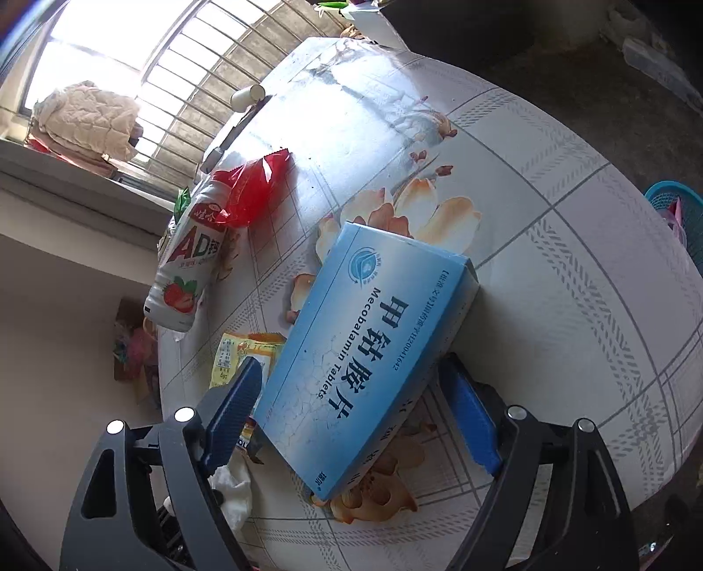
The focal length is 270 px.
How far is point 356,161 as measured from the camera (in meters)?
0.187

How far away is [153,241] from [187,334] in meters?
1.139

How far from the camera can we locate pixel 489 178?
120 millimetres

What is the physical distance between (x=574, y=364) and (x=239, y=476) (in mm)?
262

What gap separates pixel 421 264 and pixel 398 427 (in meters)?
0.074

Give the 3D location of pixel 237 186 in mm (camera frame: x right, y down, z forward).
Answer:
(-103, -97, 223)

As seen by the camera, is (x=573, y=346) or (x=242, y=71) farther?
(x=242, y=71)

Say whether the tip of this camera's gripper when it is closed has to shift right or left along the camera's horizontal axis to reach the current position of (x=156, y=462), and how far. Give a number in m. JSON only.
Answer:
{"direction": "left", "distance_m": 0.063}

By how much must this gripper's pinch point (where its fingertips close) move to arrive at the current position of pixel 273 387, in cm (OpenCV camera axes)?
(-4.0, 1.4, 0.1)

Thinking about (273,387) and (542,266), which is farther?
(273,387)

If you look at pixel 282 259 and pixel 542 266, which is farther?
pixel 282 259

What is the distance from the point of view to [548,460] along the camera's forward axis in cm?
5.5

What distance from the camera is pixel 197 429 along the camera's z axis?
0.219ft

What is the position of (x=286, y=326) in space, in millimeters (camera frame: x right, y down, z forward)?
(-45, 26, 190)

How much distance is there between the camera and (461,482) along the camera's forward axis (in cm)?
9.4

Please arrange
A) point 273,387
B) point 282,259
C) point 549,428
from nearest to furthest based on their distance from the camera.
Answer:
point 549,428 → point 273,387 → point 282,259

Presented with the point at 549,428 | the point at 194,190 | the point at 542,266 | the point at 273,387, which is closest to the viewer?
the point at 549,428

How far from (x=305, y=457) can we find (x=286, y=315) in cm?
10.7

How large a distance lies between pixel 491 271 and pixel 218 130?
2.348m

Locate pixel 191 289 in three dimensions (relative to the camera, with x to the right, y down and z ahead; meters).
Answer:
(-0.171, 0.000, 0.257)

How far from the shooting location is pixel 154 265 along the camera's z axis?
1071mm

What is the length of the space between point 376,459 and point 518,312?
9.6cm

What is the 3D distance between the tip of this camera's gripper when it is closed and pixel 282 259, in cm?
11.7

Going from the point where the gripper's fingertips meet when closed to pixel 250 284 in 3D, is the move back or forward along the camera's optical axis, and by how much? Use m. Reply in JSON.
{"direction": "forward", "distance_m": 0.105}

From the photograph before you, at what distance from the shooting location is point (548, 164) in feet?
0.329

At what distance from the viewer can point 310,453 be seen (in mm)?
107

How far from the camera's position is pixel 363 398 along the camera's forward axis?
0.099 metres
